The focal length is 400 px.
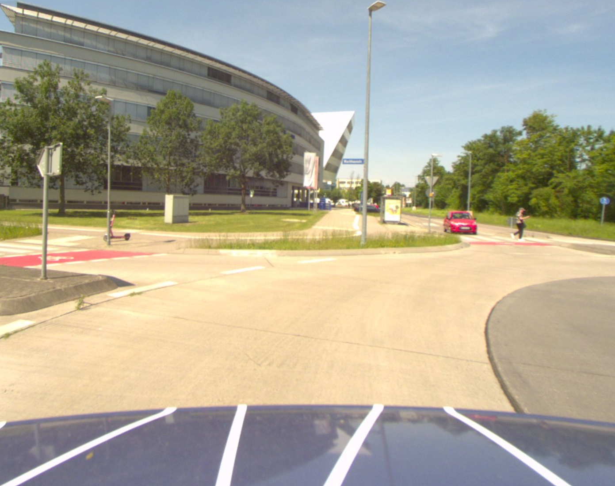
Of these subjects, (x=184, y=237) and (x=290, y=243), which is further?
(x=184, y=237)

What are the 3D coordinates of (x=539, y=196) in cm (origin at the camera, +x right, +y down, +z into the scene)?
(2864, -627, 5668)

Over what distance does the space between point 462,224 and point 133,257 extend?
22.7 m

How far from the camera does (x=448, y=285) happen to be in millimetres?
9809

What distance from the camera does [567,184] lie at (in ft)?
178

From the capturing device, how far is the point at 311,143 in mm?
77812

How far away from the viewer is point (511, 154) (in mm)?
82161

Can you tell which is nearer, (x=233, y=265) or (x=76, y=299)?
(x=76, y=299)

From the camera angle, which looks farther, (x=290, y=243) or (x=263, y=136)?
(x=263, y=136)

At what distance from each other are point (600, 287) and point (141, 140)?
32.1 metres

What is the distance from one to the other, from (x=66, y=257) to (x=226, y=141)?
26.4m

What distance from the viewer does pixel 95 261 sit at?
10.8 meters

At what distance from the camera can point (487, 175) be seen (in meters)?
83.7

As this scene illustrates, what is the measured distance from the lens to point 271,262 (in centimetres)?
1252

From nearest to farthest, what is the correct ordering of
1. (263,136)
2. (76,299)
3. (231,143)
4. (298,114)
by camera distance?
(76,299)
(231,143)
(263,136)
(298,114)

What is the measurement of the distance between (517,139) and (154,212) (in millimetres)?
71882

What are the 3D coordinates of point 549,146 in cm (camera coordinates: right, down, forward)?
(3284, -1382, 6164)

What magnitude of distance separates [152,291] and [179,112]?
2851cm

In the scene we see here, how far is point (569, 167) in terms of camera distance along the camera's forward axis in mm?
60279

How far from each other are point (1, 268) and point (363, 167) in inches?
460

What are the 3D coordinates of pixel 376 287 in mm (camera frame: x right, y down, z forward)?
(1376, 926, 9238)

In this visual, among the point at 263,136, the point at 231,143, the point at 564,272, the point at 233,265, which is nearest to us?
the point at 233,265

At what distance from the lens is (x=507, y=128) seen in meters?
80.4
